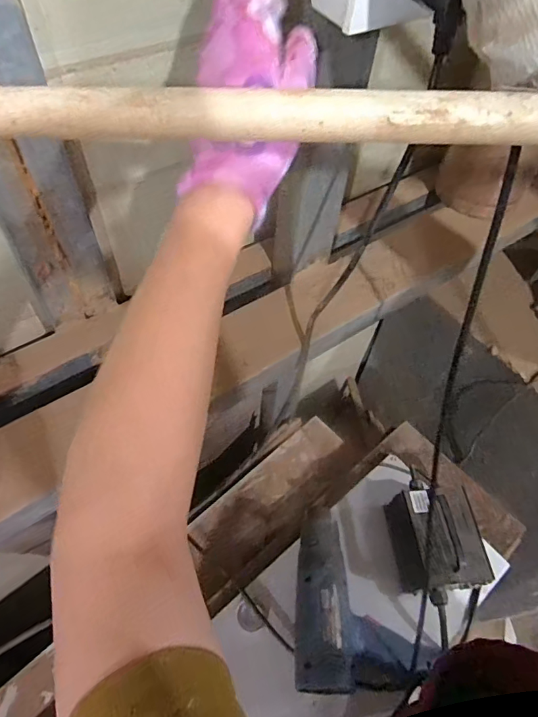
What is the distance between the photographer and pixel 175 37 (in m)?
0.354

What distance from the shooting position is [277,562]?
0.667 metres

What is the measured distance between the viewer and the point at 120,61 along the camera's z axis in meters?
0.347

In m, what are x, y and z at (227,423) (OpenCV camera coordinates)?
(-0.066, 0.104, 0.745)

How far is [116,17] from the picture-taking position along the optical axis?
0.327 m

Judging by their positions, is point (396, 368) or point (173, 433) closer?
point (173, 433)

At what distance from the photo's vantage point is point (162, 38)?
1.152 feet

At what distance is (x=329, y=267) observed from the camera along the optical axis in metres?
0.534

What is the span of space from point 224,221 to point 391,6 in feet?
0.569

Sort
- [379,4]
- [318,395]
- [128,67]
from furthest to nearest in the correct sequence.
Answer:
[318,395], [128,67], [379,4]

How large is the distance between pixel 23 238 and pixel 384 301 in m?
0.355

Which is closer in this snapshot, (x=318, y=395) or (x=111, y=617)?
(x=111, y=617)

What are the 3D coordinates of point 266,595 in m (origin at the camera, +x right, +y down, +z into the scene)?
(-0.003, 0.326, 0.644)

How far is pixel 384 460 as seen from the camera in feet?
2.529

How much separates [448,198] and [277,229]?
25.4 centimetres

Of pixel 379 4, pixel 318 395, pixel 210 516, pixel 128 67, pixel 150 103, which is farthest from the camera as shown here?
pixel 318 395

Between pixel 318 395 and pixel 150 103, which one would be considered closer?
pixel 150 103

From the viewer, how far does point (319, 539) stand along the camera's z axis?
2.109 ft

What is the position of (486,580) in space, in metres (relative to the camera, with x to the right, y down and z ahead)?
(0.281, 0.287, 0.605)

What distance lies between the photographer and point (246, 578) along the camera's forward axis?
649mm

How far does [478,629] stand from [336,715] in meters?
0.810

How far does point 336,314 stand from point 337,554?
0.329 meters

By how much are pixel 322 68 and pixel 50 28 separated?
18.6cm
